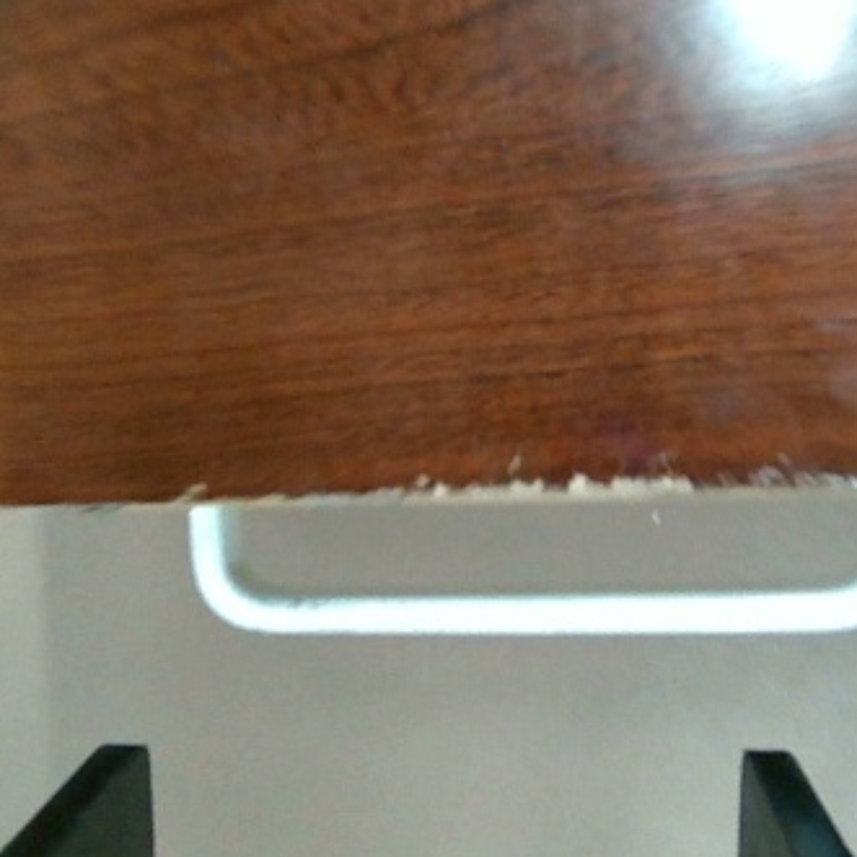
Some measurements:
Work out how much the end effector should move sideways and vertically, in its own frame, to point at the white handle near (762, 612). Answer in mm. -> 105 mm right / 27 mm down
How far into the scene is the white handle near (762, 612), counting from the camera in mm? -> 376 mm
